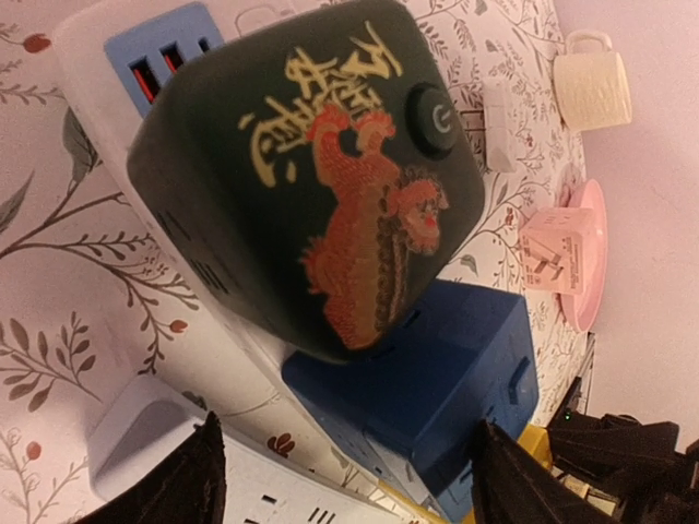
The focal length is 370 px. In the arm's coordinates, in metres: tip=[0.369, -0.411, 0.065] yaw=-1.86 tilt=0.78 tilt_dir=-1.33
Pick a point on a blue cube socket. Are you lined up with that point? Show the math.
Blue cube socket: pixel (404, 409)
Going straight down, the gripper lands at: (347, 445)
Error right in the picture ≈ 0.003 m
Error up in the picture ≈ 0.018 m
Picture right, in the arm's axes = (cos(yaw), sin(yaw)) = (cos(-1.86), sin(-1.86)) = (-0.285, -0.958)
Picture up, in the arm's axes = (-sin(yaw), cos(yaw)) = (0.958, -0.285)
Move = error right · picture right + error up · picture up = 0.003 · (-0.285, -0.958) + 0.018 · (0.958, -0.285) = (0.016, -0.008) m
New position = tip + move = (0.369, -0.411) + (0.016, -0.008) = (0.385, -0.419) m
Length of the move = √(0.016² + (-0.008)²) = 0.018 m
Lined up (within 0.02 m)? 0.018 < 0.02, so yes
